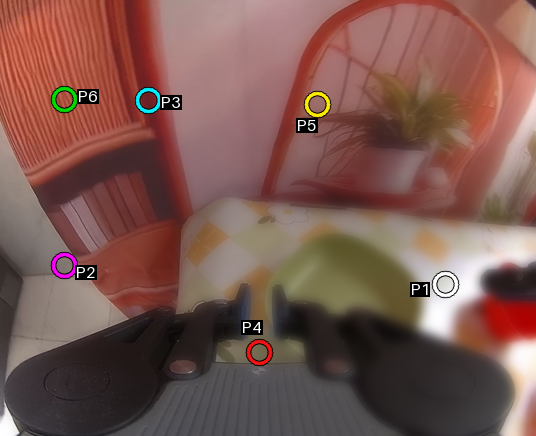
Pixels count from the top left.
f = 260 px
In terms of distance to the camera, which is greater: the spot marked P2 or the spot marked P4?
My answer is the spot marked P2.

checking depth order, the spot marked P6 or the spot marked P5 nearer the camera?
Closer: the spot marked P6

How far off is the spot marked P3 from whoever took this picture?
24.2 centimetres from the camera.

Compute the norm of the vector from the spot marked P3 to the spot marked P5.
19.5 centimetres

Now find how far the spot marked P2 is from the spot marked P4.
approx 94.1 centimetres

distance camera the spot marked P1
Close to 27.4 centimetres.

